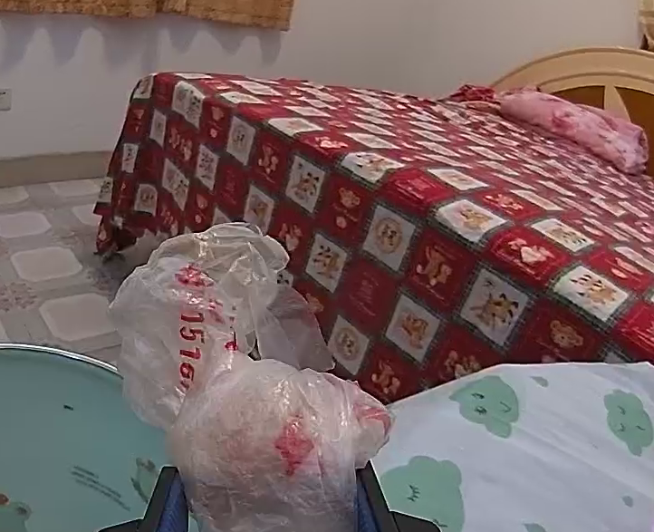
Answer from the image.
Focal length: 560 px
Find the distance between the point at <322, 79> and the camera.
2.72m, roughly.

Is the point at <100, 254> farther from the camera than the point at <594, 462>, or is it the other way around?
I'd go with the point at <100, 254>.

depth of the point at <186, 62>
About 2.20m.

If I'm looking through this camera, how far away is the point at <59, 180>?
It's 2.04m away.

